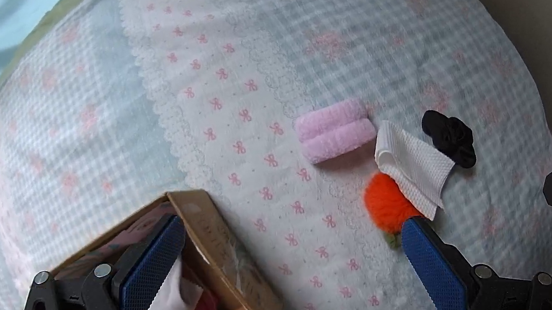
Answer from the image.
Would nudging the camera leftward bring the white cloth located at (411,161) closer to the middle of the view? no
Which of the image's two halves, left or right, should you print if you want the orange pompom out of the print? left
